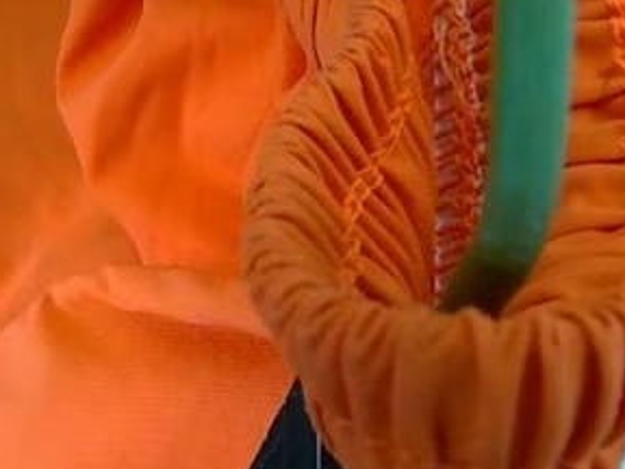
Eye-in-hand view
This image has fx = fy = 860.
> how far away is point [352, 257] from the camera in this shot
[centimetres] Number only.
7.0
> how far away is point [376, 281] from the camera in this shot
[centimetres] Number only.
7.2
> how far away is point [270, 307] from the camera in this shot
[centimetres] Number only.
6.3
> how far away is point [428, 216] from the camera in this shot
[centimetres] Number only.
8.1
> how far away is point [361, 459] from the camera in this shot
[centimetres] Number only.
6.0
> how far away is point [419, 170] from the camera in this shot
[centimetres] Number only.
8.2
